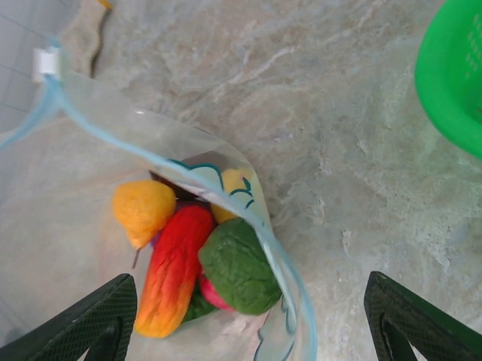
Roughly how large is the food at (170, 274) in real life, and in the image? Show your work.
Real size ≈ 12.0 cm
Endpoints: (151, 336), (193, 204)
Apparent size = √((193 - 151)² + (336 - 204)²) = 139 px
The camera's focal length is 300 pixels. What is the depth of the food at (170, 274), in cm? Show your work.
Distance from the camera = focal length × real size / apparent size = 300 × 12.0 / 139 = 25.9 cm
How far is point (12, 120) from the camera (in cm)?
58.9
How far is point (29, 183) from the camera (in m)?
0.536
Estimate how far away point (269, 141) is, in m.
0.330
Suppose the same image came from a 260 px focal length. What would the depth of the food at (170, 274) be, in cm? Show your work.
Distance from the camera = focal length × real size / apparent size = 260 × 12.0 / 139 = 22.4 cm
